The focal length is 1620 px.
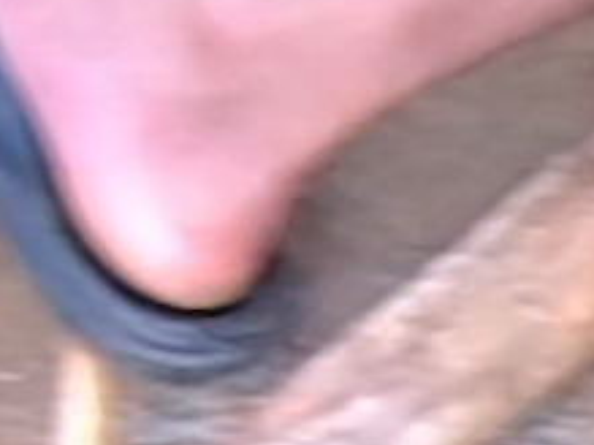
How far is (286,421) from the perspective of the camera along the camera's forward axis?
552 mm

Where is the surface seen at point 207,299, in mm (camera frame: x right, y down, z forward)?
(-31, 27, 566)

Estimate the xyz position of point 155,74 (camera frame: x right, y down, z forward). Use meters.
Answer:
(-0.047, -0.049, 0.544)

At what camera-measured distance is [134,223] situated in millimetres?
555

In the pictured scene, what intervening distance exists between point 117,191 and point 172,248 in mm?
27

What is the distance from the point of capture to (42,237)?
0.565 meters

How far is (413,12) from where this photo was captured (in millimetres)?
528

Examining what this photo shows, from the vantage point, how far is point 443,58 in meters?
0.540

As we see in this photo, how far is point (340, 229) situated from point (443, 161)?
5.4cm

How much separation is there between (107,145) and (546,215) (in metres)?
0.160

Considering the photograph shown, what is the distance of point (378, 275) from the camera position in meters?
0.643

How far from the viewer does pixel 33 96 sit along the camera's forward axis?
568mm

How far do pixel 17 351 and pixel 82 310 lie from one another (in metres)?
0.101

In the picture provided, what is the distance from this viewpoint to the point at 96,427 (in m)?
0.546

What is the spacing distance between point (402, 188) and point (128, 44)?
6.53 inches

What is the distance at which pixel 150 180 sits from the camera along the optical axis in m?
0.551

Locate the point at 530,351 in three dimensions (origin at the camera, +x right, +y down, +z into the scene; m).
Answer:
(0.081, 0.045, 0.565)

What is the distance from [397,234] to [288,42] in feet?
0.472
